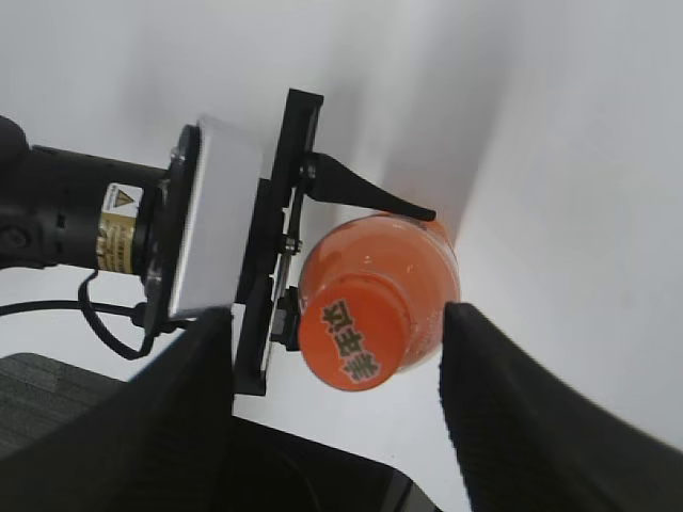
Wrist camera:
sensor-to-cap located at (352, 339) distance - 140 mm
camera depth of the spot at (362, 226) - 200 mm
measured depth of the spot at (42, 154) - 254 mm
the spot at (540, 117) depth - 348 mm
the spot at (423, 491) behind the spot at (202, 141) (depth) - 201 mm
